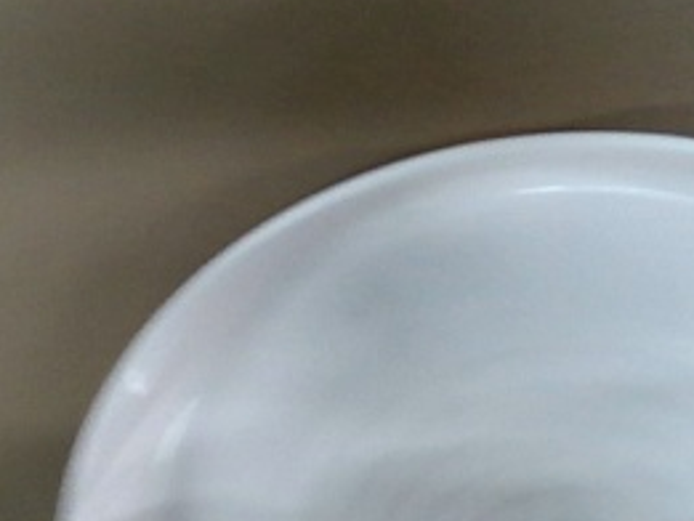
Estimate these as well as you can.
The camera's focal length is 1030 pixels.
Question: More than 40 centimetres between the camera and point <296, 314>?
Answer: no

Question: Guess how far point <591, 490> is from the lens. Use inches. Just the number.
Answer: 7

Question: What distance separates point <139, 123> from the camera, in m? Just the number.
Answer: 0.18

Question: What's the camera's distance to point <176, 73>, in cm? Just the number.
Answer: 18

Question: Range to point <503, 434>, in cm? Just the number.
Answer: 18

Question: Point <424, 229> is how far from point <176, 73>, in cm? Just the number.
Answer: 5

